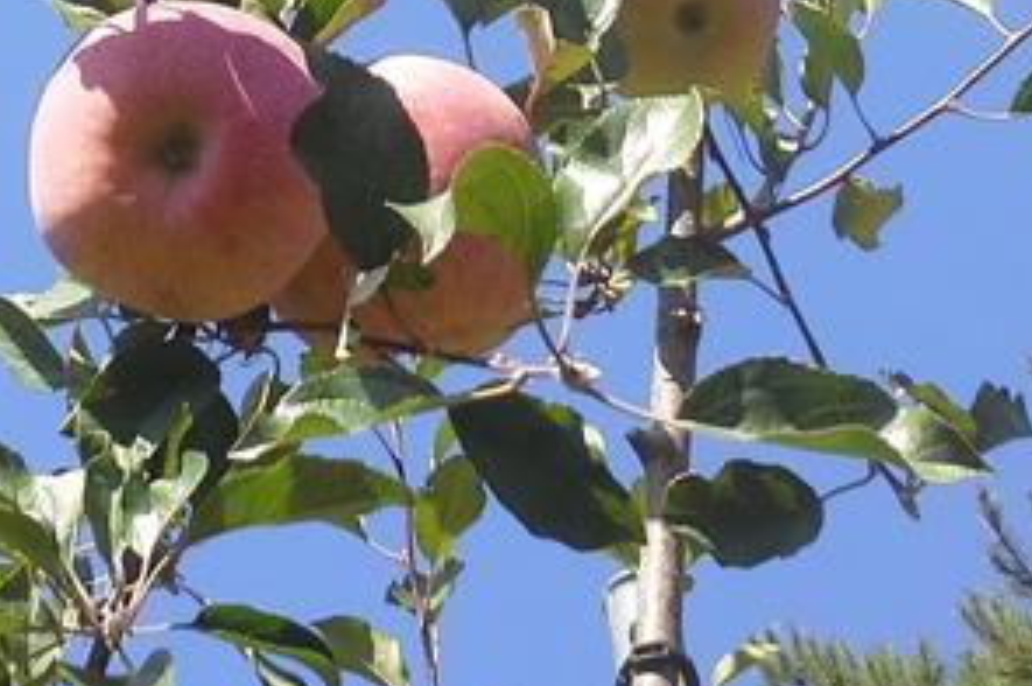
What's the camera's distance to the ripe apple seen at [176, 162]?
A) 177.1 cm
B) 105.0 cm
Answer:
B
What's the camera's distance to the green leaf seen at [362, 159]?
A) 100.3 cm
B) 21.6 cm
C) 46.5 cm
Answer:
A
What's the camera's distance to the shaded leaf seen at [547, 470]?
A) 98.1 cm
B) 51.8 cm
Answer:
A
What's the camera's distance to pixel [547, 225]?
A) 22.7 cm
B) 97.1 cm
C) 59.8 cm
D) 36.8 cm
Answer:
B
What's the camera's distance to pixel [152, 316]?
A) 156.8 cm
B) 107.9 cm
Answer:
B
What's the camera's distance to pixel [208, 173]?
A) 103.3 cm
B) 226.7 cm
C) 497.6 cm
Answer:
A
